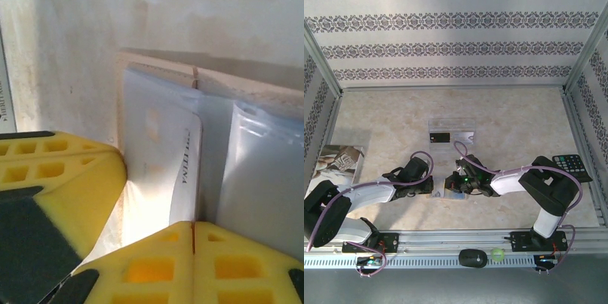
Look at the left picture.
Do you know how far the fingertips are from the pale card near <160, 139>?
around 0.043 meters
